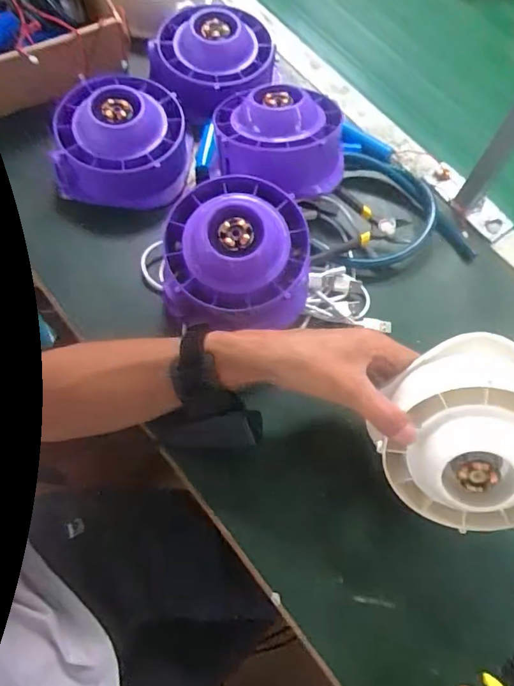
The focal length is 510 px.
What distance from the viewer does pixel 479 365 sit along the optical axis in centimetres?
38.1

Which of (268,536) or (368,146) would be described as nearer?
(268,536)

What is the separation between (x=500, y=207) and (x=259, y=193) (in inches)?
11.80

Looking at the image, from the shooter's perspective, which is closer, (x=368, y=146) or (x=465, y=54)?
(x=368, y=146)

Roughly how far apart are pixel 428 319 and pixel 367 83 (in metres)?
0.354

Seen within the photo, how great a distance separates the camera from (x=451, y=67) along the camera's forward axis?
2.288 ft

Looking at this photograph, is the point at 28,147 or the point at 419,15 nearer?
the point at 28,147

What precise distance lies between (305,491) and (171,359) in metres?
0.167

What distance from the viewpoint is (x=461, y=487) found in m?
0.359

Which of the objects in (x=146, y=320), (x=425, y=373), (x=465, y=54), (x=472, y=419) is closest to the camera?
(x=472, y=419)

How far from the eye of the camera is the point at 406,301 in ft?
1.751

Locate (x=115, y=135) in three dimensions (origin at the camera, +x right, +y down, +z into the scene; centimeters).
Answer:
(-14.0, -20.6, 50.4)

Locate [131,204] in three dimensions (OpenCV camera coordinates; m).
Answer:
(-0.137, -0.150, 0.552)

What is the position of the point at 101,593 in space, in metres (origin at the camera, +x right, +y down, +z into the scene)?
(-0.162, 0.260, 0.529)

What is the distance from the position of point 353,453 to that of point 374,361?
102 millimetres

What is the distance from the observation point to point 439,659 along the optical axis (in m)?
0.392

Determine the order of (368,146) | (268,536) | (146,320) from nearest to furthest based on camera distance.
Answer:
(268,536), (146,320), (368,146)

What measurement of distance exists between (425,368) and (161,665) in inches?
16.50

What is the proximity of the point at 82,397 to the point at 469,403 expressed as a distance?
0.292 m

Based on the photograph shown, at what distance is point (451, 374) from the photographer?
0.387 metres

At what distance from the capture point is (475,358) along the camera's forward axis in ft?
1.246

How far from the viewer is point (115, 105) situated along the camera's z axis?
50.8 cm

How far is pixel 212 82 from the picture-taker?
0.563 m
